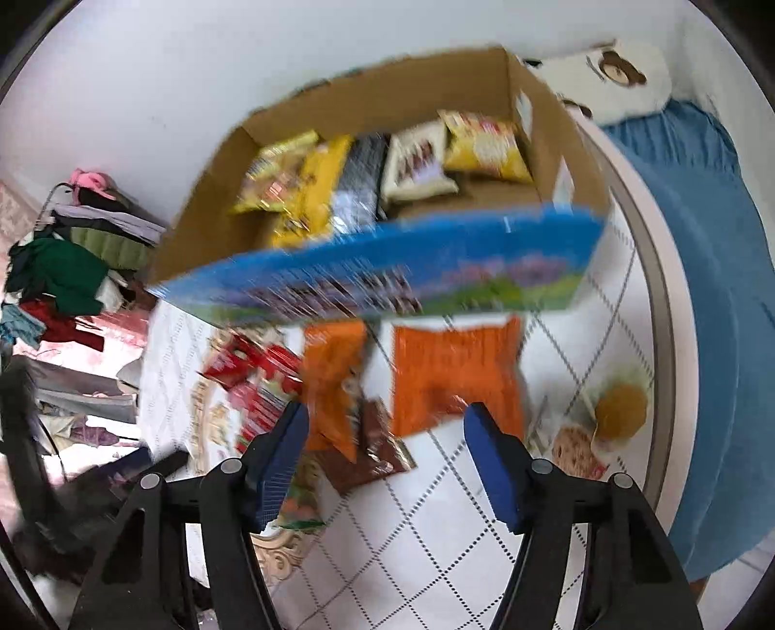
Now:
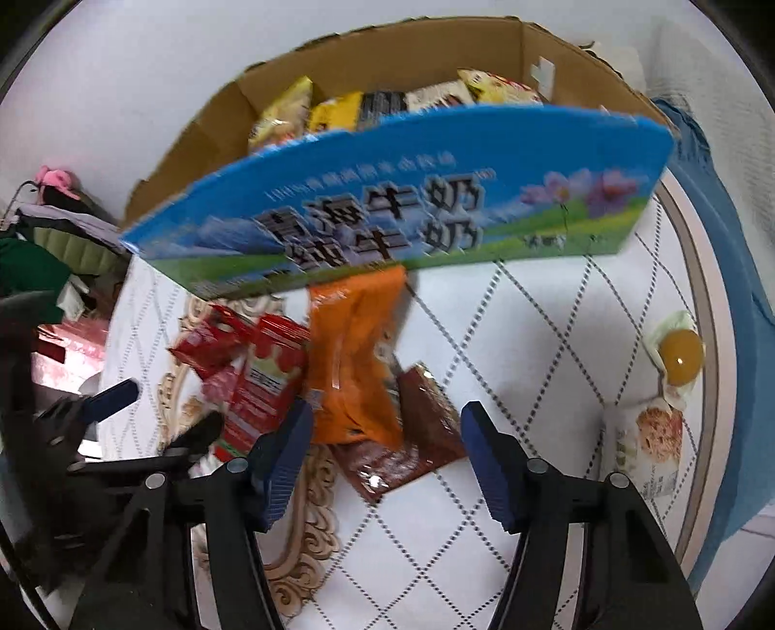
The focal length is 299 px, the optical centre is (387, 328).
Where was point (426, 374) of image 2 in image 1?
[381, 407]
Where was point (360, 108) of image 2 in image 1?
[346, 158]
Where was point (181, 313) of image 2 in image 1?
[209, 334]
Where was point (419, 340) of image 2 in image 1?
[378, 378]
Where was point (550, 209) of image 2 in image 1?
[475, 286]
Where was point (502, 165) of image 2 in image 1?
[413, 266]
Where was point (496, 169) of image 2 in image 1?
[409, 269]
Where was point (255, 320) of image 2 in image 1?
[265, 349]
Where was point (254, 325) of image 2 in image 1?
[263, 353]
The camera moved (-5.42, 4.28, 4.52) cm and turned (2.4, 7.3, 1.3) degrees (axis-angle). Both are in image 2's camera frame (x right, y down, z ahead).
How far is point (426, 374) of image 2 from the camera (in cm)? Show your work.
In image 1: (381, 407)
Lens distortion: small
With the camera's turn undone = (381, 407) rotated by (-2.4, -7.3, -1.3) degrees = (344, 422)
Disparity in x = 344 − 426 = -82 px
Pixels from centre = 344 − 387 = -43 px
Depth = (focal length × move right − pixels from centre × move ahead) ÷ disparity = (299 × (-5.42) − (-43) × 4.52) ÷ (-82) = (-1620.58 − (-194.36)) ÷ (-82) = -1426.22 ÷ (-82) = 17.4 cm
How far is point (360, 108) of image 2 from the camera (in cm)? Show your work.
In image 1: (346, 158)
Lens distortion: too large to triangulate
Depth ≈ 22.4 cm
